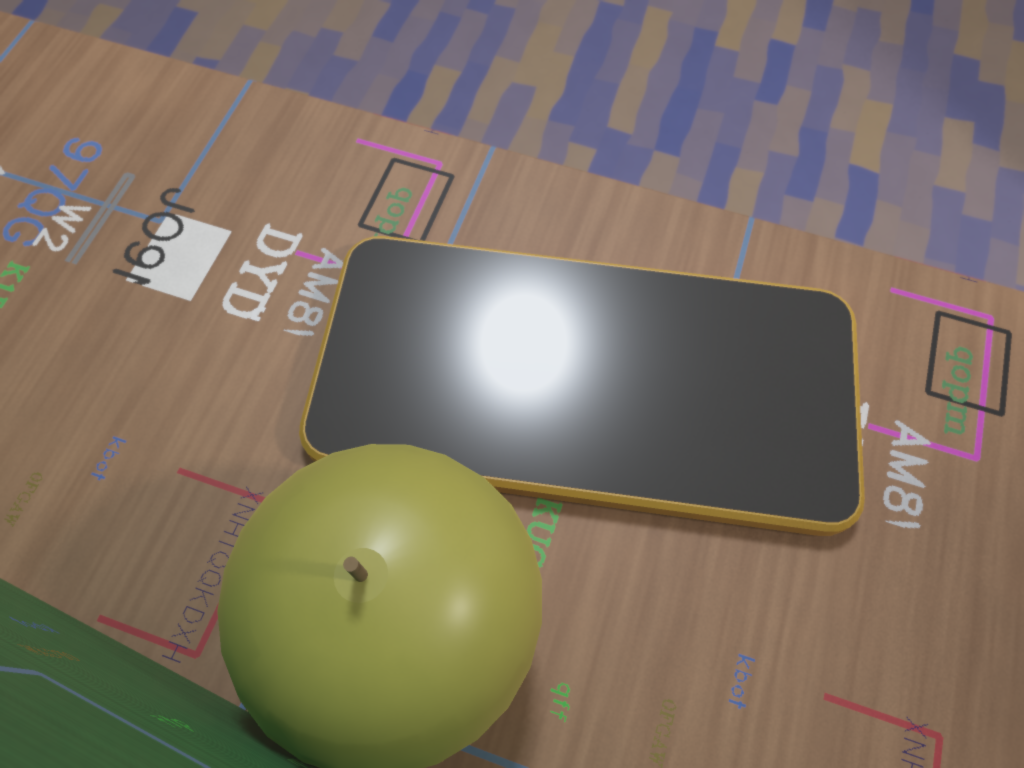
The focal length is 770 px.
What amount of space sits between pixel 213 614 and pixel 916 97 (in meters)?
1.60

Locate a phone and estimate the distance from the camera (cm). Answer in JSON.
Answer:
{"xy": [598, 382], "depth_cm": 21.6}

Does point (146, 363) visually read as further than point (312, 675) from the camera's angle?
Yes

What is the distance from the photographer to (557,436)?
209 mm

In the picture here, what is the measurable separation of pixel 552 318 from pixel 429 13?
1487mm

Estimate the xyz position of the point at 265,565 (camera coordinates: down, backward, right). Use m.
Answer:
(0.034, -0.145, -0.046)

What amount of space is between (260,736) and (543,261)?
0.475ft

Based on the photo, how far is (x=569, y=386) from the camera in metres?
0.21

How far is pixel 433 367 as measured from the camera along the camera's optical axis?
218mm

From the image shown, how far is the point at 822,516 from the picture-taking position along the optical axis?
0.20 m

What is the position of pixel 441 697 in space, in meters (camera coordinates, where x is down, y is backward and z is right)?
(0.057, -0.140, -0.013)

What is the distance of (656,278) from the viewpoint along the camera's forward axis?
0.755 feet

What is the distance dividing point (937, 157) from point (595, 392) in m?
1.44

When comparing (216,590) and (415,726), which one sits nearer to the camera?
(415,726)

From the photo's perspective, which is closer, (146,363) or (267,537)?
(267,537)

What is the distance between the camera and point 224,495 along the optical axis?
21.1cm

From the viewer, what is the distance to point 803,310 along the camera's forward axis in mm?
226

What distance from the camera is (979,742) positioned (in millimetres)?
187
